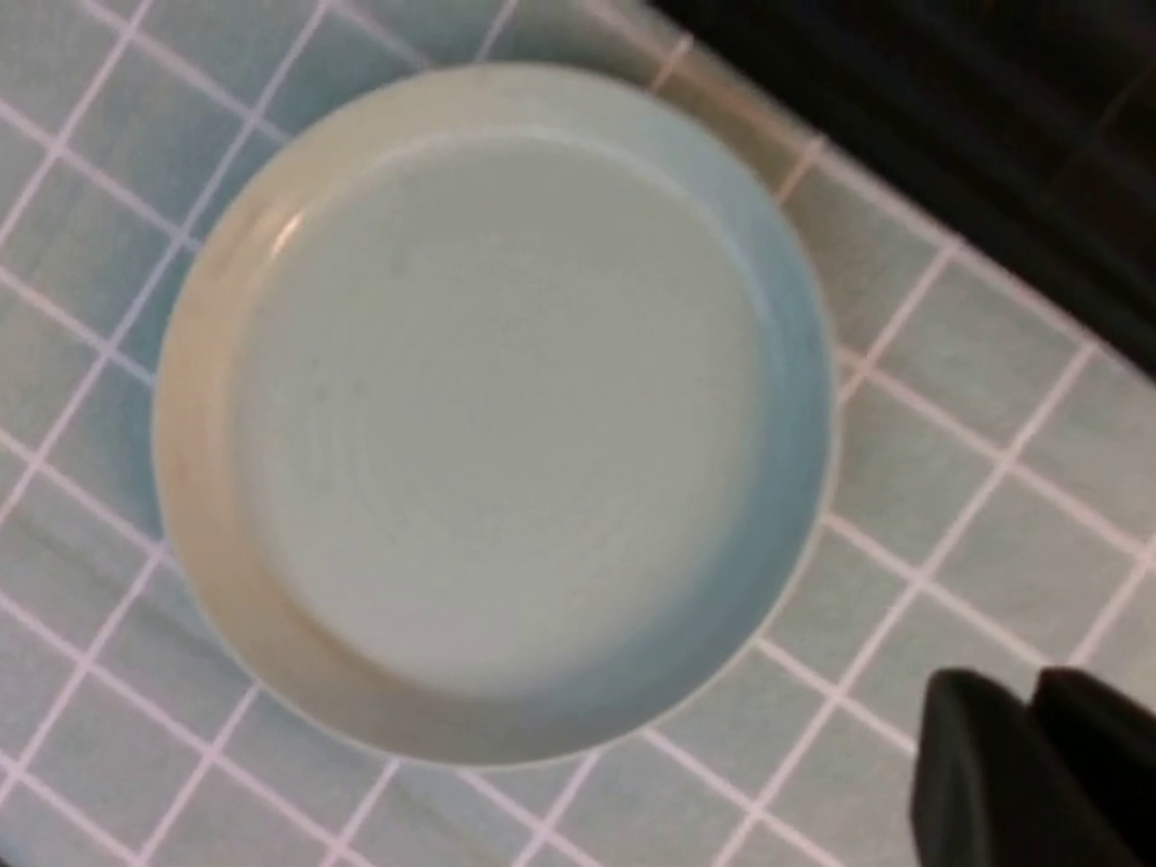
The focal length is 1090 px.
Teleop here, how wide is the plate so I can set the jaws, in cm? A rough figure will do.
20 centimetres

What's the distance to the plate from the camera position, in cm? A rough figure will do.
34 centimetres

